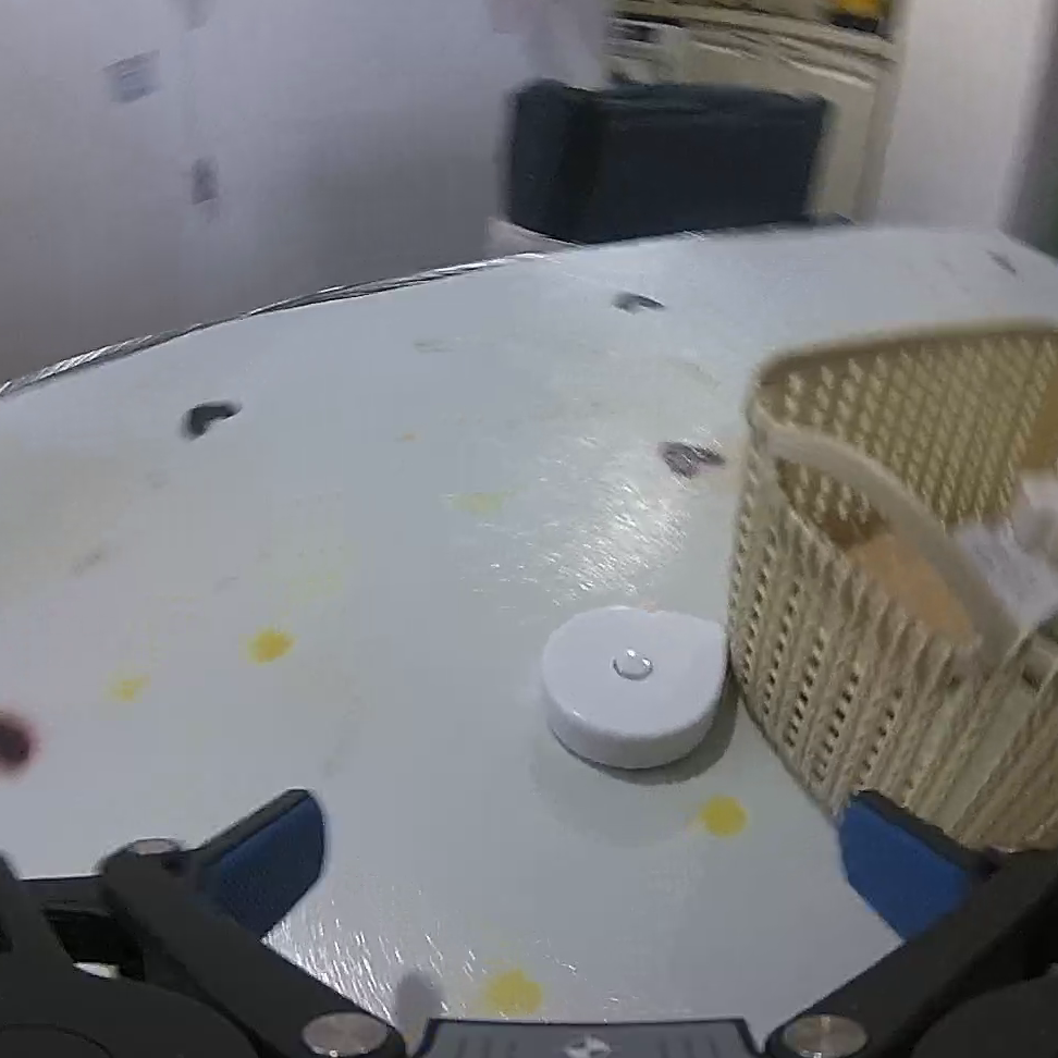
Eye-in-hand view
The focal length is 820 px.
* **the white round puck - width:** 5.0 centimetres
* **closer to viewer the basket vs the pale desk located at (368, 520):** the basket
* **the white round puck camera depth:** 22.4 centimetres
